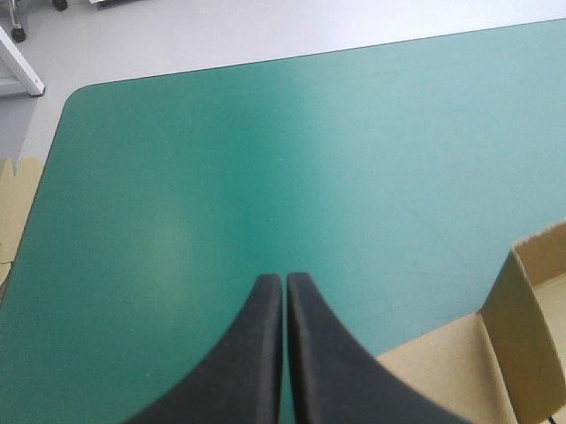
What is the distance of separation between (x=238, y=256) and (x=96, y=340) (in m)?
0.129

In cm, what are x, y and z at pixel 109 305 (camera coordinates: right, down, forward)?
(-14.2, 9.6, 36.8)

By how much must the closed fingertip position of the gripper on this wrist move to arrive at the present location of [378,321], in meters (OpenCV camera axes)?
(0.072, 0.067, 0.208)

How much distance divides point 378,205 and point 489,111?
143mm

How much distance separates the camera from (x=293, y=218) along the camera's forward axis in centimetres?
38.4

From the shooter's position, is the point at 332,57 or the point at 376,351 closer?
the point at 376,351

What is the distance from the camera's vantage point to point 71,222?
16.46 inches

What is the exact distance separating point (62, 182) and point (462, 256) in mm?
382

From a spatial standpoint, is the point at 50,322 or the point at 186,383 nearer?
the point at 186,383

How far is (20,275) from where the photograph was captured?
39.7 cm

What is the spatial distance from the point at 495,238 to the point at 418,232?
0.057m

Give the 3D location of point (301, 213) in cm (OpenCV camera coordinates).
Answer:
(1.9, 2.1, 38.5)

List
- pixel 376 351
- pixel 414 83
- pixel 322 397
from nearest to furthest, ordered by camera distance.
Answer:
1. pixel 322 397
2. pixel 376 351
3. pixel 414 83

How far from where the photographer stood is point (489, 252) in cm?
34.1

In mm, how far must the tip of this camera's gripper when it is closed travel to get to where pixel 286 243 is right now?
253

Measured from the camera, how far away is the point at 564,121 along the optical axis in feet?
1.285

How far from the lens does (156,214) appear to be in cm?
40.9

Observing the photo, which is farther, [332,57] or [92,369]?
[332,57]

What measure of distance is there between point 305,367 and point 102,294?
1.124 ft

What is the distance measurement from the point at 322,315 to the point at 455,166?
1.087ft

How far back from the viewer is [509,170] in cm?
37.4

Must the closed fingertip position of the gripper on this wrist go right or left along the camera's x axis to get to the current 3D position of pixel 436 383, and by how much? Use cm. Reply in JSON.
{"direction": "right", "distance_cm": 10.4}

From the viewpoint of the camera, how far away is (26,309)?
0.377 m

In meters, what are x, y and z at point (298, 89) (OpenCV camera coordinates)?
(0.020, -0.106, 0.461)

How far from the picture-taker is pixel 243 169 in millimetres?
420

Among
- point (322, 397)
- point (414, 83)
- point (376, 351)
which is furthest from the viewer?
point (414, 83)

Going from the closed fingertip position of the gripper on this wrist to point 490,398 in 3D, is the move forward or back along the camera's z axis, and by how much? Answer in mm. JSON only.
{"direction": "forward", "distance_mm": 170}
